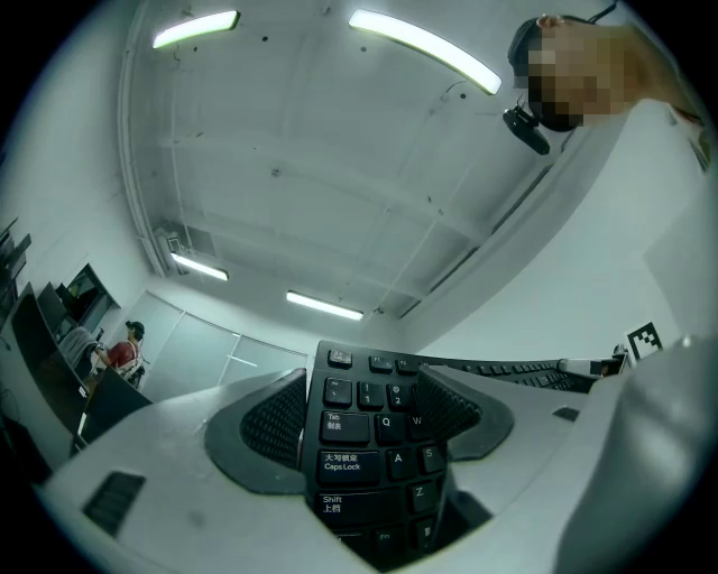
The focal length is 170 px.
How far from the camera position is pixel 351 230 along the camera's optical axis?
7.818 feet

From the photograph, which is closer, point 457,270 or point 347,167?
point 347,167

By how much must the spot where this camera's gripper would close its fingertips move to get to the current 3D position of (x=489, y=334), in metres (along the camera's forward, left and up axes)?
(1.462, -1.394, -0.486)

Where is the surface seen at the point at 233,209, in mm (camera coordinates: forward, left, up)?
(2128, 1988, 1194)

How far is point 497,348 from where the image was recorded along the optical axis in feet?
4.659

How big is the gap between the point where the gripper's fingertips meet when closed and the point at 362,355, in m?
0.010

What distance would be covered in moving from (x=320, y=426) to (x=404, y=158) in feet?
7.194

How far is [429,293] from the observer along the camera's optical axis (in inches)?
122.44

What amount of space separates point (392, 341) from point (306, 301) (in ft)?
6.450

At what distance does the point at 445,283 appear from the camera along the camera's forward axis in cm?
271.3

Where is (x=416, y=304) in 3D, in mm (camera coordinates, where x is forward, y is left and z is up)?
(3458, -1146, -391)

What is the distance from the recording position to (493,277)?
1919 millimetres

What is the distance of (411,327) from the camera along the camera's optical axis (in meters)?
3.357

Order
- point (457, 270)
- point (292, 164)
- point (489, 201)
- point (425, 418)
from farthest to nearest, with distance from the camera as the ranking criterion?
point (457, 270)
point (489, 201)
point (292, 164)
point (425, 418)

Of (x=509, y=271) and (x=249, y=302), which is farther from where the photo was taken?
(x=249, y=302)

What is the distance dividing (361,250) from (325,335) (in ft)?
5.315

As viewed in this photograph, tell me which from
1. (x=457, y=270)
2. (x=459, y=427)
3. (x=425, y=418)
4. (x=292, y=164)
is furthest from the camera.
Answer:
(x=457, y=270)

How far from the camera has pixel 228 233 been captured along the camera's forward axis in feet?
7.401

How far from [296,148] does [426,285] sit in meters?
3.019

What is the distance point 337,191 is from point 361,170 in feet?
1.309

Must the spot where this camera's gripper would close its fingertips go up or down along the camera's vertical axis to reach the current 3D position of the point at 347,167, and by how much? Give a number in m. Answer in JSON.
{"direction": "up", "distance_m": 1.350}

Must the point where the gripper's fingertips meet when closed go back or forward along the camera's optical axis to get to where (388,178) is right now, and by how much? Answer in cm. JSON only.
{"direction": "forward", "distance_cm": 166.9}

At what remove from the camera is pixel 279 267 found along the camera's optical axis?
115.12 inches

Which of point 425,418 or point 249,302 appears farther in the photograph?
point 249,302

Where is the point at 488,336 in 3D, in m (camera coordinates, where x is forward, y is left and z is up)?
(1.575, -1.391, -0.565)

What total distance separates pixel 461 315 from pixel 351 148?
2.565 meters

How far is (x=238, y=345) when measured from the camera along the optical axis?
2.211 metres
